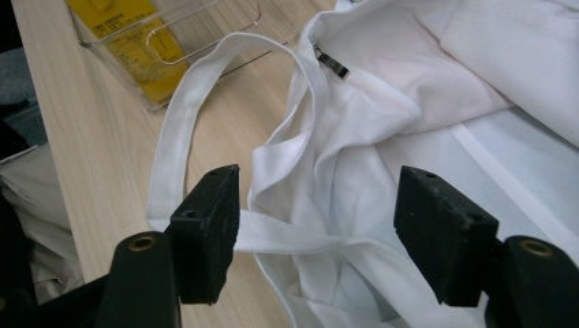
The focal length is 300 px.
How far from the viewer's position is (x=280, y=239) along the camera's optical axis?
0.15 m

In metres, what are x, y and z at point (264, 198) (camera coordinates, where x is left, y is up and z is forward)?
(0.014, -0.019, 0.166)

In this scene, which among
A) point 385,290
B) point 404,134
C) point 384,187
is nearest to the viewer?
point 385,290

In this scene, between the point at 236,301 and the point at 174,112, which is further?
the point at 174,112

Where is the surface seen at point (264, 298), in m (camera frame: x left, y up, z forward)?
(0.016, -0.084, 0.185)

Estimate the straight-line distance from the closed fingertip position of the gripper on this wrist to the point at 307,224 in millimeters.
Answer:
66

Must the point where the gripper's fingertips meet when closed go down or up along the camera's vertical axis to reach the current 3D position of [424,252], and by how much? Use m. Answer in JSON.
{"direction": "down", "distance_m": 0.018}

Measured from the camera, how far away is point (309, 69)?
172 millimetres

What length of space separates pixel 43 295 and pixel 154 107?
212 millimetres

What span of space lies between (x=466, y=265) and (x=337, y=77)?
177mm

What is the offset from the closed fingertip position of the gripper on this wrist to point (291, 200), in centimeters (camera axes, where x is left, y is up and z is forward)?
(0.7, -1.5, 6.3)

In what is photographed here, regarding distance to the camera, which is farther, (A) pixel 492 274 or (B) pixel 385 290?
(B) pixel 385 290

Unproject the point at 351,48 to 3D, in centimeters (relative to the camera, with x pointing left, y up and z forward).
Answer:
(-4.8, 8.8, 22.6)

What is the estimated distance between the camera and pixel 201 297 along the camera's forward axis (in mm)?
68

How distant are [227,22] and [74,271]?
300 mm

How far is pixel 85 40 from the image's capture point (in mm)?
185

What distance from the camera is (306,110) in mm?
184

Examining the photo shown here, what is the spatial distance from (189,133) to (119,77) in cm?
6.2

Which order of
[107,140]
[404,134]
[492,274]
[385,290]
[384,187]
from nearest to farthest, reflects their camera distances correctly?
1. [492,274]
2. [385,290]
3. [384,187]
4. [404,134]
5. [107,140]

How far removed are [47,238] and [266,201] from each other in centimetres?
29.4

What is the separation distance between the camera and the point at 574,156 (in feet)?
0.64

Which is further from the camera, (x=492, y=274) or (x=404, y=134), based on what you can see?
(x=404, y=134)

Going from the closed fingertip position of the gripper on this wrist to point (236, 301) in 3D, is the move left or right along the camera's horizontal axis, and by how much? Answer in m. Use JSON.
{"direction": "left", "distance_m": 0.042}

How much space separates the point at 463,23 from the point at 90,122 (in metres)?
0.31

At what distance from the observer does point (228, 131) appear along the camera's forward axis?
0.24 m

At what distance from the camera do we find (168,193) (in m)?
0.21

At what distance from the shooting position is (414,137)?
0.705ft
